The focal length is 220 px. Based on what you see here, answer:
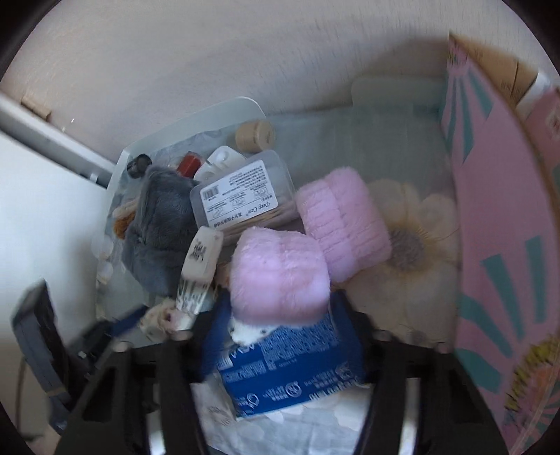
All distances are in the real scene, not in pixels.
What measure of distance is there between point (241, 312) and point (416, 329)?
11.6 centimetres

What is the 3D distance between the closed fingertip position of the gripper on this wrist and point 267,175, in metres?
0.084

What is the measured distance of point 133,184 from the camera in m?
0.273

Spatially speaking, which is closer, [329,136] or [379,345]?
[379,345]

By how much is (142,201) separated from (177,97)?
0.380 feet

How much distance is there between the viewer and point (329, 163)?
0.551 ft

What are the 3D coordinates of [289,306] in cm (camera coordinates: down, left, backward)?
(3.5, -0.6, -10.2)

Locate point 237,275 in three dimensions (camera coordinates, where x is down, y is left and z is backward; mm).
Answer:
(19, 20, -102)

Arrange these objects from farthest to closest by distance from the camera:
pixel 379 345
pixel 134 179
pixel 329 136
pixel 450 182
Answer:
pixel 134 179, pixel 329 136, pixel 450 182, pixel 379 345

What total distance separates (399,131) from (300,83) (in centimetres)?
10.0

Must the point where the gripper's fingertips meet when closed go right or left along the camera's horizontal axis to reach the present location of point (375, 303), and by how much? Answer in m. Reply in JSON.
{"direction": "right", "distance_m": 0.065}

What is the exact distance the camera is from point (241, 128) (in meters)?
0.180

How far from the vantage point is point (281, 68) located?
0.144 m

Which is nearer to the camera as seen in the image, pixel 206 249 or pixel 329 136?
pixel 206 249

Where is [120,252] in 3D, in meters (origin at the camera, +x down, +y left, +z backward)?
(0.023, 0.228, -0.247)

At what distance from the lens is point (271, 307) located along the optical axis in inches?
3.99

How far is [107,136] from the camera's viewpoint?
0.205 m

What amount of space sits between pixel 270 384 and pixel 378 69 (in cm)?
26.0

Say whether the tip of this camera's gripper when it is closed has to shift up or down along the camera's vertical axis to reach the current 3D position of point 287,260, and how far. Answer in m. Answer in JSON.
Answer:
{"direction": "up", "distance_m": 0.025}

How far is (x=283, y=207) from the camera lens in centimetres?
15.0

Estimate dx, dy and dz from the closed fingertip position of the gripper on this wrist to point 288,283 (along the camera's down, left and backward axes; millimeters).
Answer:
(-14, -4, 26)

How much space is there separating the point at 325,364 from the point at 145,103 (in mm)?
292

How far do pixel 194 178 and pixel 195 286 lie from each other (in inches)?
5.06

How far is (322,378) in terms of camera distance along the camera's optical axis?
110 mm

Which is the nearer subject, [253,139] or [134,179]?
[253,139]

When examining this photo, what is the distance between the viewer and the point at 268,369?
4.90 inches

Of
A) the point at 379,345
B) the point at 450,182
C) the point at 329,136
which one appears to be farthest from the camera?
the point at 329,136
